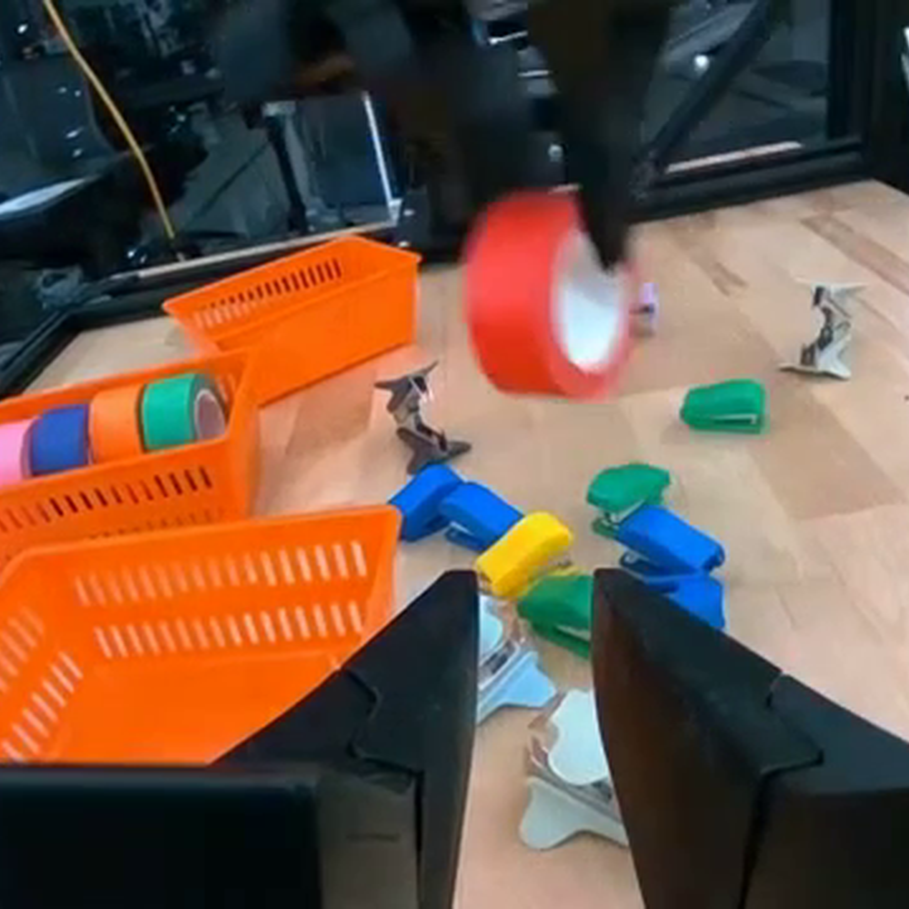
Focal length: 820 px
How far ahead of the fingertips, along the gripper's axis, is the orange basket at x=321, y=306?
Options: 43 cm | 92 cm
43 cm
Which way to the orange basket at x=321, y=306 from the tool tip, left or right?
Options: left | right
left
